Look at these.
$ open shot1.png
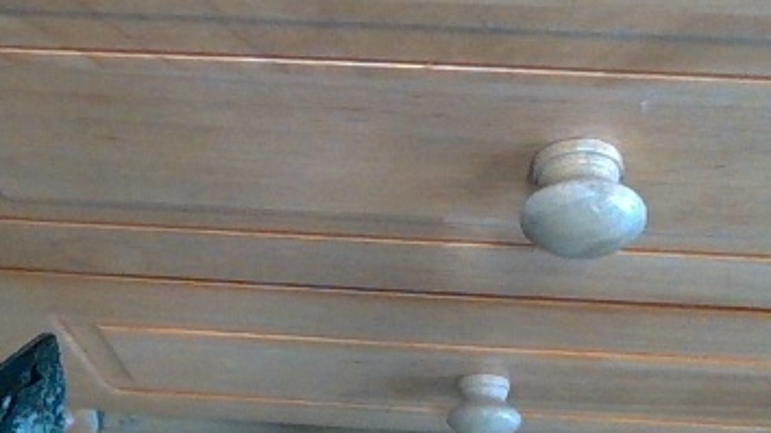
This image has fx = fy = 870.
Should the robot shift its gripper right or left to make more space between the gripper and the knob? Left.
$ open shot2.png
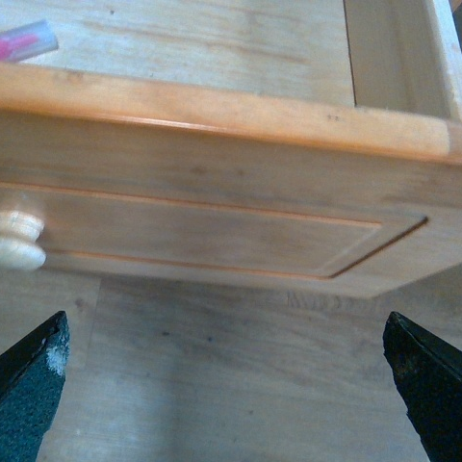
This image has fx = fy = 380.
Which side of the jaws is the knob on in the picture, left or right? Left.
